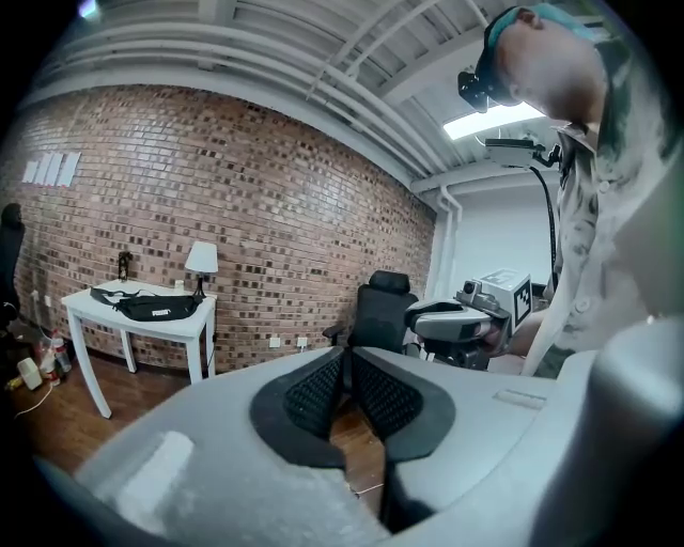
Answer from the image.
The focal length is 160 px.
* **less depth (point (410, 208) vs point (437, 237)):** Point (410, 208)
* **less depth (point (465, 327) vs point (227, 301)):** Point (465, 327)
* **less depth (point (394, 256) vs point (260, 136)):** Point (260, 136)
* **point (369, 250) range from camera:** 1.69m
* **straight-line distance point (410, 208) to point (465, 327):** 2.19m
